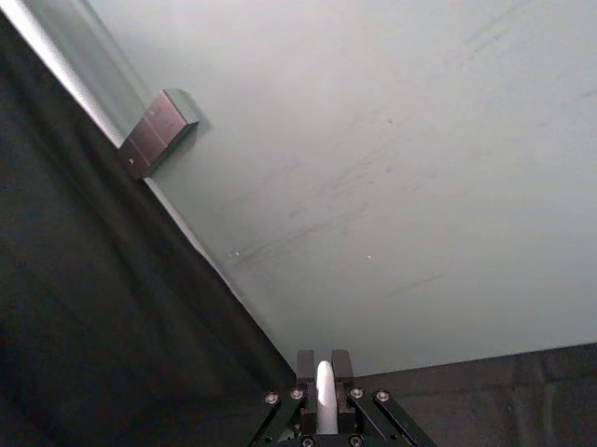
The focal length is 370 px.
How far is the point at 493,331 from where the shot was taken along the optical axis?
0.71m

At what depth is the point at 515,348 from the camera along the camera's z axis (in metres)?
0.70

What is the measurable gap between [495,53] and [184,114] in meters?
0.59

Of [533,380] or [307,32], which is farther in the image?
[307,32]

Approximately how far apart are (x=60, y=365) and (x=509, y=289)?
95.1cm

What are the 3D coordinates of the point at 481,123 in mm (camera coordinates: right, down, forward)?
(284, -156, 564)

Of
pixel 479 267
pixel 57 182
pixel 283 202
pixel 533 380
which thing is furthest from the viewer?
pixel 57 182

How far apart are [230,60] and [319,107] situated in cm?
20.4

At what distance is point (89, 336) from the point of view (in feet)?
2.83

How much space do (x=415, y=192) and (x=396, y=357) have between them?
16.30 inches

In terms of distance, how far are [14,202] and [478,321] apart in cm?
103.4

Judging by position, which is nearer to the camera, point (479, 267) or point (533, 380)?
point (533, 380)

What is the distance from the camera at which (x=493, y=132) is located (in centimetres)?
56.1

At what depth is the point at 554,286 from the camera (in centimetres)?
62.1

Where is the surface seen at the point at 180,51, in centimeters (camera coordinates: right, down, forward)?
(-24.3, -35.7, 75.5)

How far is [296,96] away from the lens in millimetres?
682

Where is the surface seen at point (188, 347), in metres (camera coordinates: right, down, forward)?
(-0.287, 0.326, 0.962)

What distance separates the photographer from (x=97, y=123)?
0.93 metres

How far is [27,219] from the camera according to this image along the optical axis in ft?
2.74

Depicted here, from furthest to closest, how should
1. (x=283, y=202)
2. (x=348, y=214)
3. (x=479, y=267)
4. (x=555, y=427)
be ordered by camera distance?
(x=283, y=202)
(x=348, y=214)
(x=479, y=267)
(x=555, y=427)

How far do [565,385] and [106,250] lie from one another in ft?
3.04

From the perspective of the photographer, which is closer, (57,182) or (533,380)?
(533,380)

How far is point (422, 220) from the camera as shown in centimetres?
67.6
